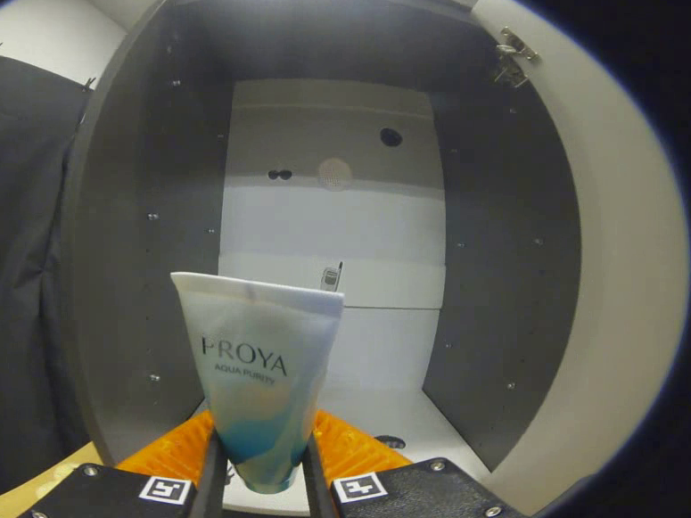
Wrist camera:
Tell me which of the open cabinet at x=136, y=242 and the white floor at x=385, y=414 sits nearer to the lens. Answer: The open cabinet.
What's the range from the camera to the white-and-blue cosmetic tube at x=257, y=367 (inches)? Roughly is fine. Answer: 3 inches.
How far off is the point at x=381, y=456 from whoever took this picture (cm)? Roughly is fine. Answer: 9 centimeters.
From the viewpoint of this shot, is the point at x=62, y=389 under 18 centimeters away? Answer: No.
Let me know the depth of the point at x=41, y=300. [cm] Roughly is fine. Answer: 44 centimeters.
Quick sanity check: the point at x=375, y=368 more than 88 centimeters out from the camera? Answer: No.
